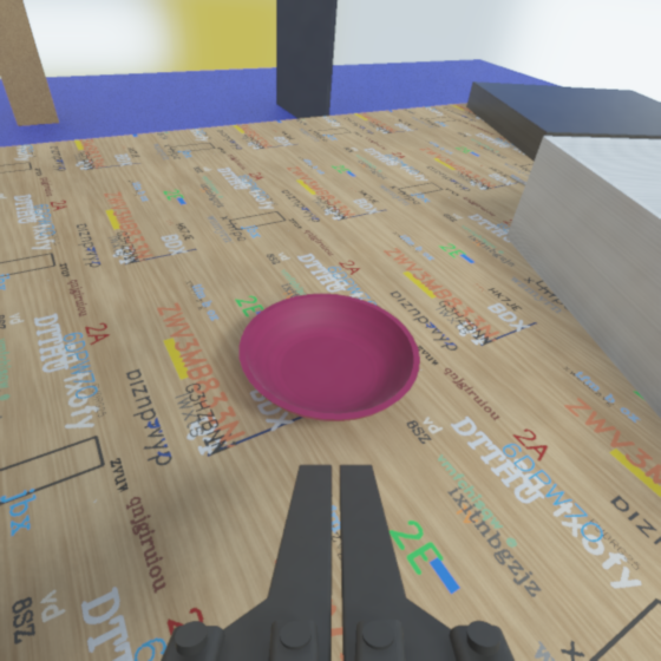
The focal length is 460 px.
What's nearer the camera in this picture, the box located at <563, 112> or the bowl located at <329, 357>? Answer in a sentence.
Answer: The bowl is closest.
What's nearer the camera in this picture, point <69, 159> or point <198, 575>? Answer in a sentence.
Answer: Point <198, 575> is closest.
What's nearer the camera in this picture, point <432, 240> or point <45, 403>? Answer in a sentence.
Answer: Point <45, 403> is closest.
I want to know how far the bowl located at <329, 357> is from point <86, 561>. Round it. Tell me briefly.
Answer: Close to 13 cm.
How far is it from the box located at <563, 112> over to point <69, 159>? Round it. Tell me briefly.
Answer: approx 51 cm
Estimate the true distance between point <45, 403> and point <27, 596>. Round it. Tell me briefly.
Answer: About 8 cm.
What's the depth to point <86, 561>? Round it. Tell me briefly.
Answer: Looks like 16 cm.
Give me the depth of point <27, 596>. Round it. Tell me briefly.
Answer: Depth: 15 cm.
